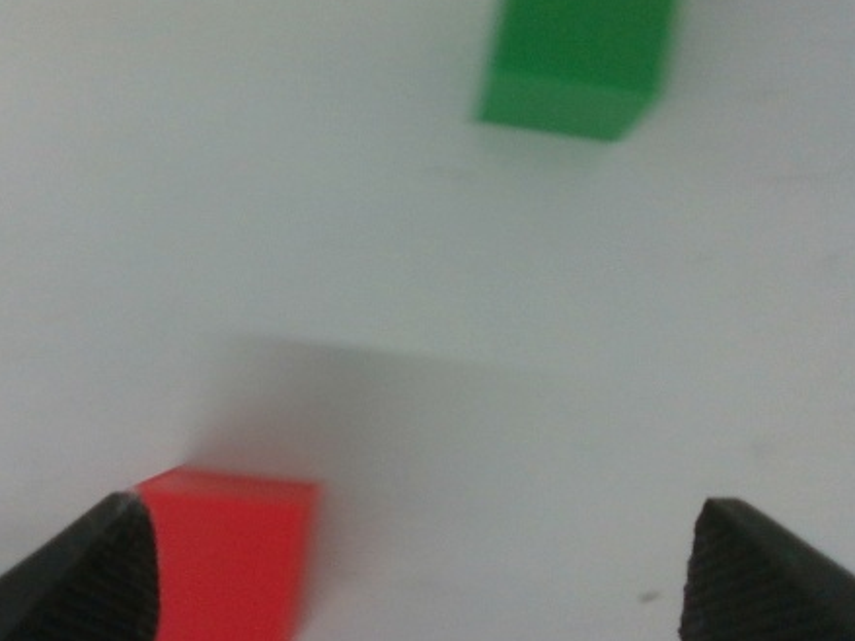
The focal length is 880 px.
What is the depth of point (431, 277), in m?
0.305
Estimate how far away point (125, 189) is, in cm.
30.2
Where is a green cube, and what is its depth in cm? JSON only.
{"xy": [573, 82], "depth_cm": 24.8}
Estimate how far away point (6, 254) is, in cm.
30.3
